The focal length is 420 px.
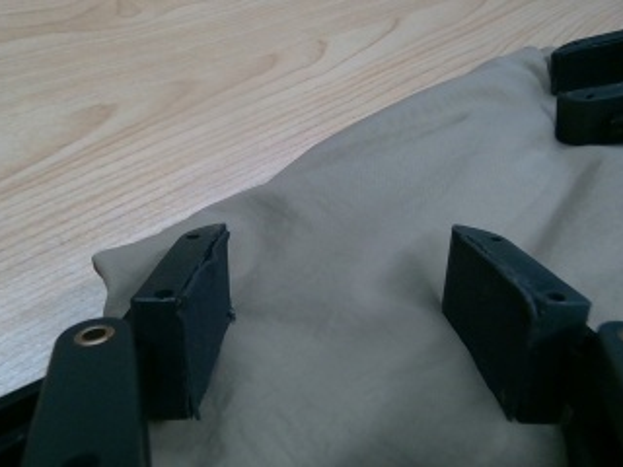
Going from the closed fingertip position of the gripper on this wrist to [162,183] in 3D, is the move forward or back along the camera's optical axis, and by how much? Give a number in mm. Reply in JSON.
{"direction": "forward", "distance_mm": 36}

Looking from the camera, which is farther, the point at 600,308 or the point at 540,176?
the point at 540,176

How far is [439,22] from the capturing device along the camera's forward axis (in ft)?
0.889

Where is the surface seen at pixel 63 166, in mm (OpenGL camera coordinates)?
(-86, 23, -143)

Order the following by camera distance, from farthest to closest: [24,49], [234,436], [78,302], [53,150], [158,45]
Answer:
1. [158,45]
2. [24,49]
3. [53,150]
4. [78,302]
5. [234,436]

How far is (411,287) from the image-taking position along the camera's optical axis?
12.0 cm

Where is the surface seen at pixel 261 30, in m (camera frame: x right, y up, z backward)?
(-0.026, 0.105, -0.217)

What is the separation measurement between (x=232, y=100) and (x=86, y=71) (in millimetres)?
60

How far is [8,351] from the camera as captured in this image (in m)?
0.108

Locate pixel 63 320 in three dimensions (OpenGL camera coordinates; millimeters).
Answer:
(-70, -24, -116)

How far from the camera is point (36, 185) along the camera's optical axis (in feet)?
0.446

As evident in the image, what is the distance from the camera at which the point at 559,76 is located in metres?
0.209

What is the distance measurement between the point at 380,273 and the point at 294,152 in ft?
0.242

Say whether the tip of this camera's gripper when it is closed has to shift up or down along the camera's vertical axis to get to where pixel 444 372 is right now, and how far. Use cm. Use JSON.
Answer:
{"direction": "down", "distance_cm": 2.3}

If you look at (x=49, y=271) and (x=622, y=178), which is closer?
(x=49, y=271)

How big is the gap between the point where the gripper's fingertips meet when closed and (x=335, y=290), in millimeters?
9

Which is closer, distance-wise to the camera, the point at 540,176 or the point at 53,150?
the point at 53,150

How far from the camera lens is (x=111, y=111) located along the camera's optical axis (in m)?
0.162

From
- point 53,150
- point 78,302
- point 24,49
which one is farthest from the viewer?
point 24,49

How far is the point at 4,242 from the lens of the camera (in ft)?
0.404

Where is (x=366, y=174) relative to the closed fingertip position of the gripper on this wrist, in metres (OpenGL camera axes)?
(0.016, 0.030, -0.048)

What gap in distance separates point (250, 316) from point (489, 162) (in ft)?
0.409

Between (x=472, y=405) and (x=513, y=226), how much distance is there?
0.296 feet

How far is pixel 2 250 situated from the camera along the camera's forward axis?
0.400ft

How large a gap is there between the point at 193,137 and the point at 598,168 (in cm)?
16.4

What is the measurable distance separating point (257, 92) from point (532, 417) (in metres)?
0.162

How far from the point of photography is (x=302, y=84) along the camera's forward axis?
202mm
